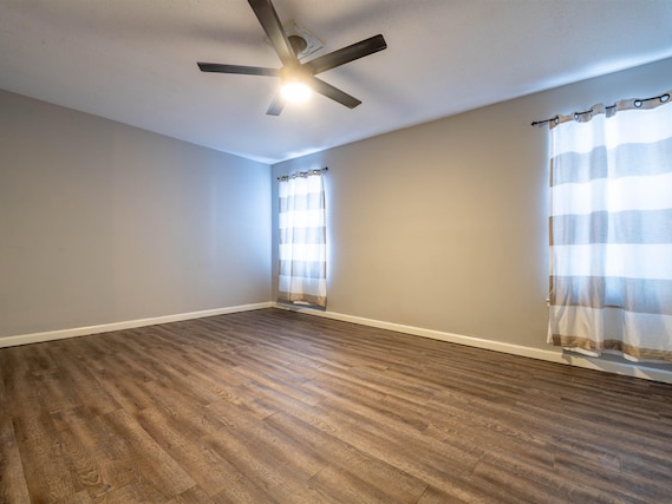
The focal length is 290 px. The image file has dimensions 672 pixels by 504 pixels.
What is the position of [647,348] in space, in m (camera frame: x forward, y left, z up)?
(2.06, -2.26, -0.70)

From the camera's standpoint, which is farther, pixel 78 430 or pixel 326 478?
pixel 78 430

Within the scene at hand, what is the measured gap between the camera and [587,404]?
5.92ft

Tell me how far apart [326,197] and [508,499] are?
12.2ft

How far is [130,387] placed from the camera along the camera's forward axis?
2.06 metres

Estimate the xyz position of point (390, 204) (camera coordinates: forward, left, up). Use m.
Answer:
(3.63, -0.68, 0.59)

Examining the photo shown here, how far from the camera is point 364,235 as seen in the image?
12.8ft

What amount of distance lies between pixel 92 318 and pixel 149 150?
2118 millimetres

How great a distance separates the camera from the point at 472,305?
117 inches

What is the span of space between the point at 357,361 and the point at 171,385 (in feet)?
4.66

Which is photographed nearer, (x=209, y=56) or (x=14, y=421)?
(x=14, y=421)

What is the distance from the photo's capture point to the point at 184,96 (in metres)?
2.87

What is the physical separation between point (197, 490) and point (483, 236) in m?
2.89

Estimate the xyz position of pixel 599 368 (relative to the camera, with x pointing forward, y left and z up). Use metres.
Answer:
(2.32, -2.14, -0.95)

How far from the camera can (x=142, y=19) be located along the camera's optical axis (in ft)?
6.30

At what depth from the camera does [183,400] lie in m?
1.87

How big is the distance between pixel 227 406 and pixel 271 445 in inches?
19.9

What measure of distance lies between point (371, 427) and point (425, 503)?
1.65 feet

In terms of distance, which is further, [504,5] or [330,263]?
[330,263]

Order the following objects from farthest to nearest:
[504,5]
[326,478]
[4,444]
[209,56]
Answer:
[209,56] → [504,5] → [4,444] → [326,478]

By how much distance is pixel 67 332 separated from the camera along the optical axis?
3.21 m

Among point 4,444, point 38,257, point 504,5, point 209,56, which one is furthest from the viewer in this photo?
point 38,257

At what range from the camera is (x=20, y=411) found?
5.75 ft
